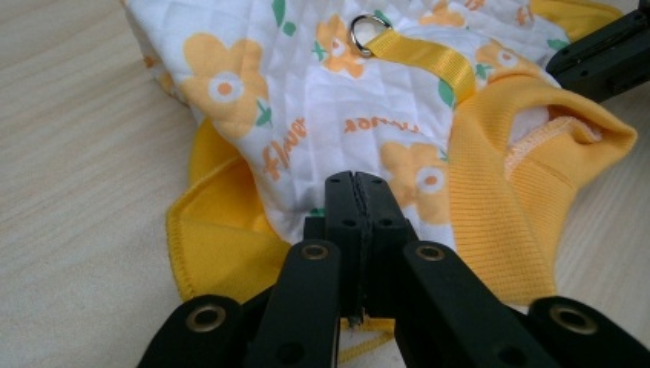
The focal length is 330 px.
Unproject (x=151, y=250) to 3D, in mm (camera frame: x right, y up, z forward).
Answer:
(-57, -22, 108)

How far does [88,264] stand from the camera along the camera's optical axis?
10.2 cm

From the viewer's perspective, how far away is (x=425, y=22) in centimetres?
16.5

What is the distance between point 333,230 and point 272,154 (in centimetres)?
2.7

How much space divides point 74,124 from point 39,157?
0.016m

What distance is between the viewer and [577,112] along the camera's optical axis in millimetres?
135

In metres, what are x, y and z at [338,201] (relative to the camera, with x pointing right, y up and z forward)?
(0.003, -0.004, 0.086)

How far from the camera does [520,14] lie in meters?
0.174

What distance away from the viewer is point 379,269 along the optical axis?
0.079 m

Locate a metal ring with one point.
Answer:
(368, 36)

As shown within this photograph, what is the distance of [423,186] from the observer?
9.3 cm

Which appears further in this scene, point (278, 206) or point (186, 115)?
point (186, 115)

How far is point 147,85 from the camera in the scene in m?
0.137

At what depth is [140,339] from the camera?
9.6 centimetres

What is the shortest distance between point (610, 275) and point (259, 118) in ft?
0.521

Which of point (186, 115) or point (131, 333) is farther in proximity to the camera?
point (186, 115)

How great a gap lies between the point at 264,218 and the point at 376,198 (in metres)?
0.035
